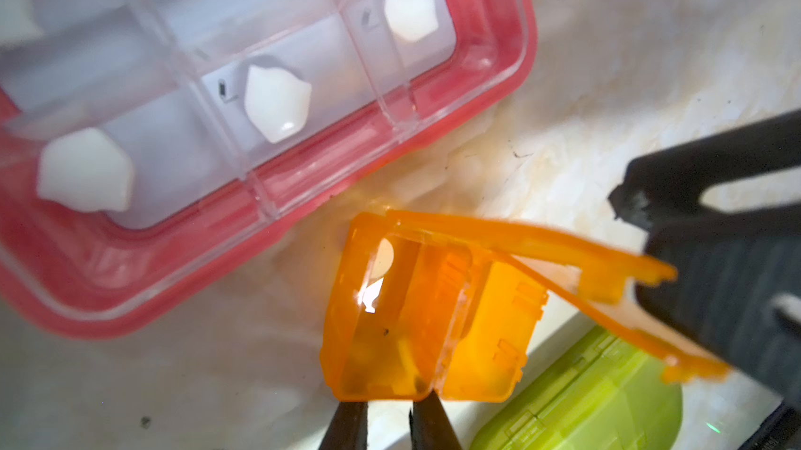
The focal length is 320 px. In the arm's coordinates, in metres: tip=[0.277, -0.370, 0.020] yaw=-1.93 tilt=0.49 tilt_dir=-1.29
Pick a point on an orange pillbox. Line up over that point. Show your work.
Orange pillbox: pixel (420, 330)
Where the gripper would land: (375, 388)
Offset right in the image ≈ 0.008 m
Offset up in the image ≈ 0.024 m
Image right, in the arm's axes = (cos(yaw), sin(yaw)) = (cos(-1.93), sin(-1.93)) = (-0.352, -0.936)
Image up, in the arm's axes = (-sin(yaw), cos(yaw)) = (0.936, -0.352)
Move = offset right * image right + offset up * image up = 0.008 * (-0.352, -0.936) + 0.024 * (0.936, -0.352) = (0.020, -0.016) m
Target = tip + move = (0.277, -0.370) + (0.020, -0.016) = (0.297, -0.386) m
Length of the move = sqrt(0.020^2 + (-0.016)^2) = 0.026 m
Lined up before the move (within 0.02 m)? 0.026 >= 0.02, so no
